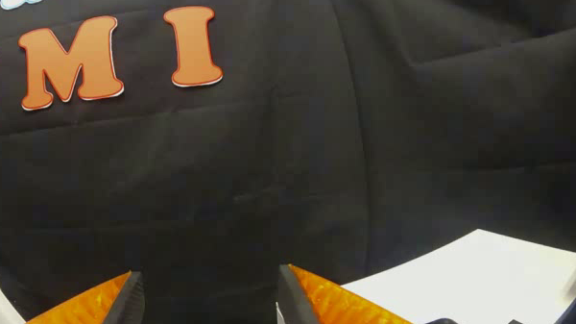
Find the black cloth booth wall. Give the pixel, then the depth in meters.
=> (182, 174), 1.009 meters
What's the distance to the surface at (273, 243) from the camera position?
=> 1.112 meters
